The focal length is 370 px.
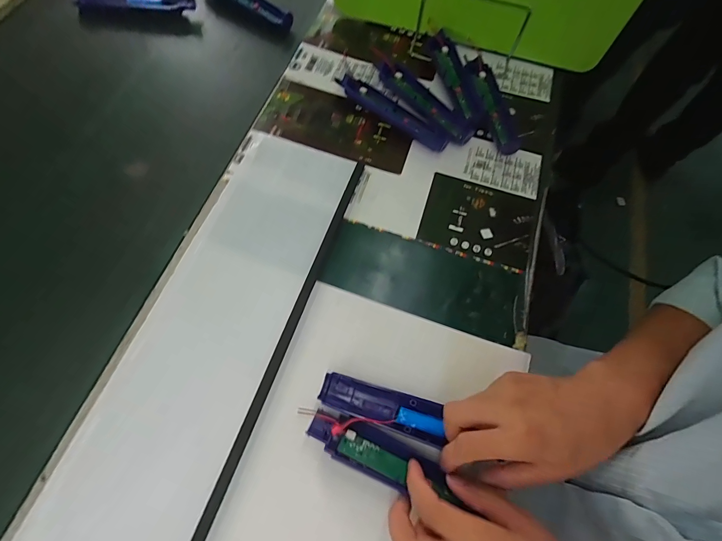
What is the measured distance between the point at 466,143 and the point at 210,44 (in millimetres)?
419

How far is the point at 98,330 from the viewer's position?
47.2 cm

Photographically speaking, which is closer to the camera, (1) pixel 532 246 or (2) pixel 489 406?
(2) pixel 489 406

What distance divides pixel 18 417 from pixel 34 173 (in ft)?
0.917

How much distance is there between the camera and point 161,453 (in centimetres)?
30.5

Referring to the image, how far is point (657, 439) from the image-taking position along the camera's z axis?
272 millimetres

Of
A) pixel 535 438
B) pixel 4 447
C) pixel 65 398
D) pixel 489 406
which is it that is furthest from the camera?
pixel 65 398

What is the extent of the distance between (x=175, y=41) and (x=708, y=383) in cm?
73.6

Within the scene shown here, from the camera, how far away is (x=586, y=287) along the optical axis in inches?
48.33

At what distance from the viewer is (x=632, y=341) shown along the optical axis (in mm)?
339

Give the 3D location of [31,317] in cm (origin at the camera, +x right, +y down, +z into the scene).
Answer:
(-39.4, 5.6, 44.1)

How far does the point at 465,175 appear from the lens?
0.465 m

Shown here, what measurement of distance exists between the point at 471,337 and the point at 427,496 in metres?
0.161

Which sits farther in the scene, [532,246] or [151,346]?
[532,246]

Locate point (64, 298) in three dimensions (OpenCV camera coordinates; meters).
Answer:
(-0.370, 0.036, 0.459)

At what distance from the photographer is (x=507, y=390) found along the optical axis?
0.989 feet

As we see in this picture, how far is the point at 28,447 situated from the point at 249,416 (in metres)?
0.267

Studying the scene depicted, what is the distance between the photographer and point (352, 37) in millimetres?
576

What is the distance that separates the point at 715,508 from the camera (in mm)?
215

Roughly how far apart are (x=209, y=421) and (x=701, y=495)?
35.5 cm

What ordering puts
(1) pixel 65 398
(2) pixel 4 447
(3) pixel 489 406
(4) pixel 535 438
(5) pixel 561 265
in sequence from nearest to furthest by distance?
(4) pixel 535 438, (3) pixel 489 406, (2) pixel 4 447, (1) pixel 65 398, (5) pixel 561 265

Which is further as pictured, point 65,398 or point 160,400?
point 65,398

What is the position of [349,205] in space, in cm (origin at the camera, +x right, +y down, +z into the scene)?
(-1.4, -7.8, 43.9)
